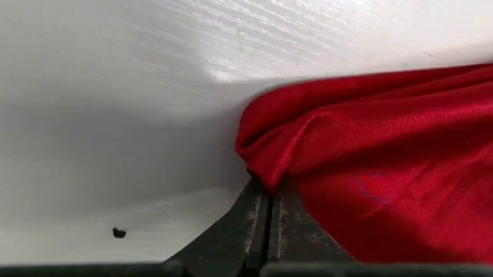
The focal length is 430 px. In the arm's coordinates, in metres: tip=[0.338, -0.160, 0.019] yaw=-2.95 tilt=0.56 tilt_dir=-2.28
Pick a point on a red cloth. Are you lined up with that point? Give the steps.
Red cloth: at (463, 164)
Going straight down, the gripper lands at: (264, 171)
Offset right in the image ≈ 0.098 m
Offset up in the image ≈ -0.024 m
Image right, in the arm's axes = (cos(yaw), sin(yaw)) = (cos(-2.95), sin(-2.95)) = (-0.982, -0.190)
Image up, in the arm's axes = (-sin(yaw), cos(yaw)) = (0.190, -0.982)
Move = offset right × image right + offset up × image up = 0.098 × (-0.982, -0.190) + (-0.024) × (0.190, -0.982) = (-0.101, 0.005) m
New position = tip + move = (0.338, -0.160) + (-0.101, 0.005) = (0.237, -0.155) m
Length of the move = √((-0.101)² + 0.005²) = 0.101 m
Lined up (within 0.02 m)? 0.101 ≥ 0.02, so no
